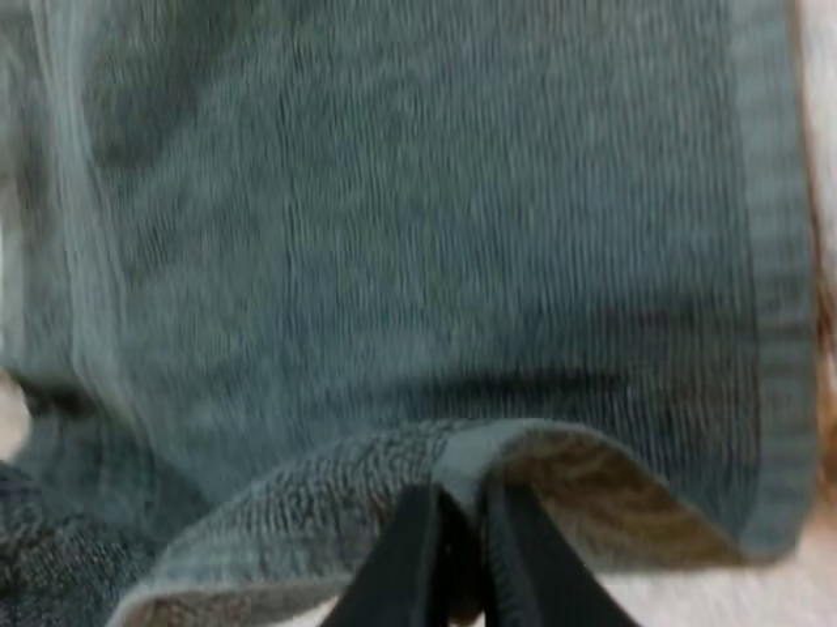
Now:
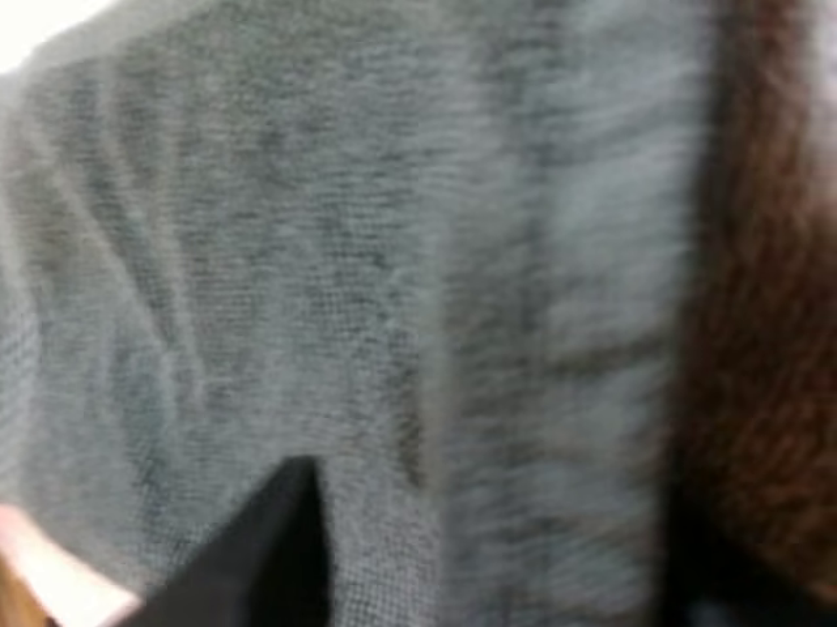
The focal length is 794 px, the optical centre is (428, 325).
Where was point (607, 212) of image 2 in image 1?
out of view
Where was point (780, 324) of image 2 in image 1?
out of view
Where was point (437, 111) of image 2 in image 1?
out of view
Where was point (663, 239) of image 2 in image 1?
out of view
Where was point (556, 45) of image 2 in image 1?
out of view
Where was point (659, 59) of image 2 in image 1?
out of view
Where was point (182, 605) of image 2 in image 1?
on the gripper
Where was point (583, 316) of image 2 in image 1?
out of view
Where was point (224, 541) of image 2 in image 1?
on the gripper
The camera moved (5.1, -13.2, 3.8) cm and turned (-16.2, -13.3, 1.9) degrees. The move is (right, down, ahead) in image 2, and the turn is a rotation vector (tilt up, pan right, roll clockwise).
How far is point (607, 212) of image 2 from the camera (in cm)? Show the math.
Same point in image 1: out of view, so can't triangulate
Depth by eye ≈ 10.1 cm
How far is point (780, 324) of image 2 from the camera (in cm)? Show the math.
Same point in image 1: out of view, so can't triangulate
Depth by eye ≈ 9.8 cm
